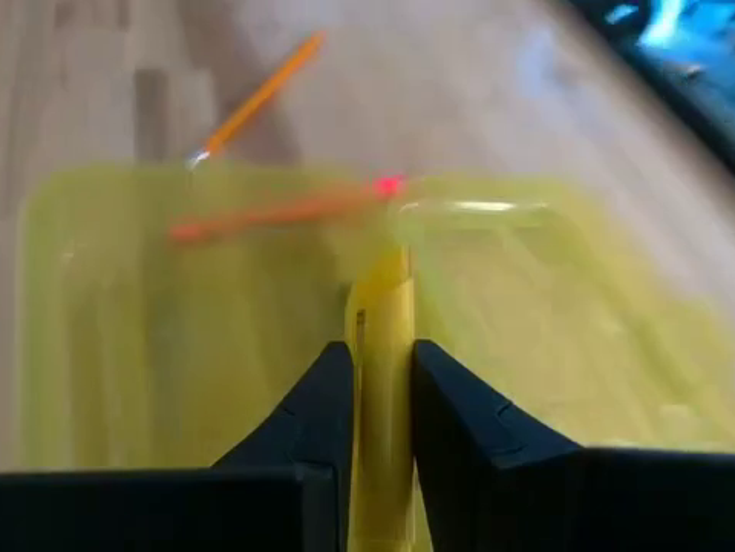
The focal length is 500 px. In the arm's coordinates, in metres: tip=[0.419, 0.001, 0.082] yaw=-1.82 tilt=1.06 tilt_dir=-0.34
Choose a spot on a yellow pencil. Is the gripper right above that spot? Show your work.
Yellow pencil: at (382, 328)
Spot straight below the gripper: (377, 362)
Offset right in the picture: about -0.003 m
Offset up in the picture: about 0.000 m
Picture right, in the arm's axes = (cos(yaw), sin(yaw)) = (cos(-1.82), sin(-1.82)) = (-0.247, -0.969)
Picture up, in the arm's axes = (-sin(yaw), cos(yaw)) = (0.969, -0.247)
Move = offset right * picture right + offset up * picture up = -0.003 * (-0.247, -0.969) + 0.000 * (0.969, -0.247) = (0.001, 0.003) m
Target = tip + move = (0.419, 0.001) + (0.001, 0.003) = (0.420, 0.004) m
Distance to move = sqrt(0.001^2 + 0.003^2) = 0.003 m
Lined up (within 0.02 m)? 0.003 < 0.02, so yes
